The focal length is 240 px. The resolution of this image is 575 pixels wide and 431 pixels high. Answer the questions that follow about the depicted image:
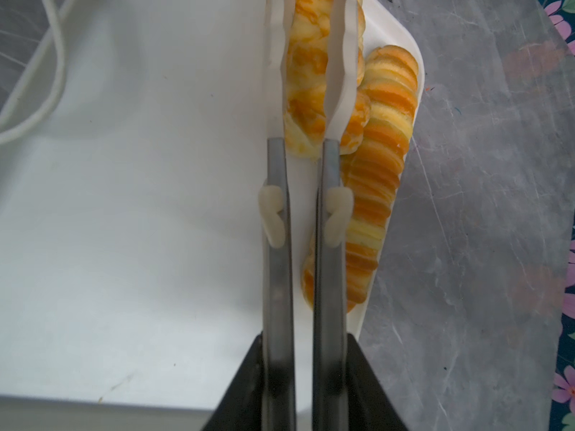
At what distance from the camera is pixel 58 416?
12.6cm

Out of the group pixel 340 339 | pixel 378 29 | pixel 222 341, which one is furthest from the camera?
pixel 378 29

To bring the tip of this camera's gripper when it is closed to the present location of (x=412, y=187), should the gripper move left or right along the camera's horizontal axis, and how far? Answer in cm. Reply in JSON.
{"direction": "right", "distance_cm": 11.3}

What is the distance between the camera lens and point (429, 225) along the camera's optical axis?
0.757 feet

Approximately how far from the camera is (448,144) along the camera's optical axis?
0.241m

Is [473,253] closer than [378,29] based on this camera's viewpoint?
No

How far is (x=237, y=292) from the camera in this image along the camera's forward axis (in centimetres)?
15.9

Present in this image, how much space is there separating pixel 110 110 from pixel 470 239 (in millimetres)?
328

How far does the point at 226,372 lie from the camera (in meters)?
0.157

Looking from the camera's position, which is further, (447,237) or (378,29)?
(447,237)

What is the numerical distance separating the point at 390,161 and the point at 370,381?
13.8cm

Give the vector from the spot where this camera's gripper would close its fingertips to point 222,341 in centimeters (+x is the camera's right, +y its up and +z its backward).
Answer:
(-4.6, -2.6, -6.1)

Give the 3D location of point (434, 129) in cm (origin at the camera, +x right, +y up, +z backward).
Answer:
(14.8, 8.1, -23.3)

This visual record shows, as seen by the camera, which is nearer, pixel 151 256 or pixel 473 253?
pixel 151 256

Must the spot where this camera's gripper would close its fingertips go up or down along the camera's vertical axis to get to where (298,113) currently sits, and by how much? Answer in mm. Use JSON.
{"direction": "up", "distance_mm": 101}

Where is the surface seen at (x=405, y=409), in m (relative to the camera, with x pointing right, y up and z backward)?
(0.108, -0.167, -0.219)

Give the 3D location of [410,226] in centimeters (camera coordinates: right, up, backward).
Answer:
(11.5, -0.9, -22.1)

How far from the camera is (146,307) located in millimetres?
141

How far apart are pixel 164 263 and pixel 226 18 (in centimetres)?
14.7

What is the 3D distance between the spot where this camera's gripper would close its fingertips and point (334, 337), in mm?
30

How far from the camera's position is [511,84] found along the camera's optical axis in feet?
0.944

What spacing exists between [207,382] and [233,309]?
0.042 metres

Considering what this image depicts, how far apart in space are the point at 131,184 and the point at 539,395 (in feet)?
1.717

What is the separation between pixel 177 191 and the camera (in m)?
0.145

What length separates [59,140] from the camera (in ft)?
0.412

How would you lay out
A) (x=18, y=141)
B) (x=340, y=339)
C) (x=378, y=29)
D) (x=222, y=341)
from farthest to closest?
(x=378, y=29)
(x=222, y=341)
(x=18, y=141)
(x=340, y=339)
